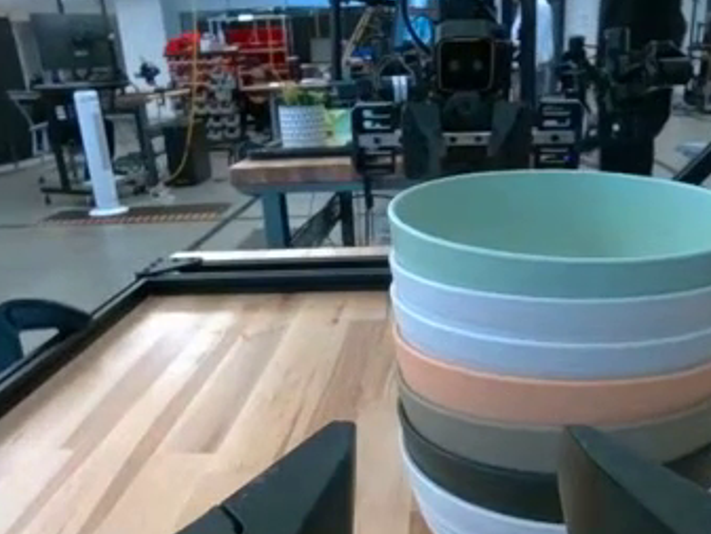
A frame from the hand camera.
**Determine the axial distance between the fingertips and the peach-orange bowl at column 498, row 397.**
About 0.131 metres.

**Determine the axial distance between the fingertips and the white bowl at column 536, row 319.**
About 0.124 metres.

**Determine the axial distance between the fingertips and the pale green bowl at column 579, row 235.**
About 0.251 metres.

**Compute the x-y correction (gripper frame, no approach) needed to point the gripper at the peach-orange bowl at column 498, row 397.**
0.023 metres to the right, then 0.050 metres down.

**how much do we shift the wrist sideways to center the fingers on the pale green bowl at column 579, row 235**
0.077 metres to the right.

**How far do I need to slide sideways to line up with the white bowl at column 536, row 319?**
0.033 metres to the right.

